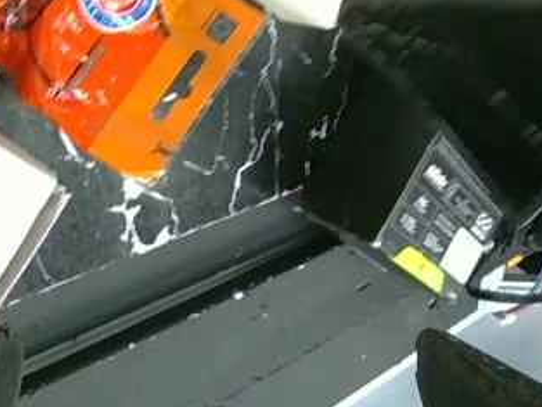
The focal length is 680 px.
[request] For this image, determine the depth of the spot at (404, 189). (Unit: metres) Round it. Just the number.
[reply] 0.31
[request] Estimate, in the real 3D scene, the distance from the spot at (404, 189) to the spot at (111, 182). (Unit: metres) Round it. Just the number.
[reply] 0.13
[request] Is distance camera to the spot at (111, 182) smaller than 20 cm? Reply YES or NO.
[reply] NO
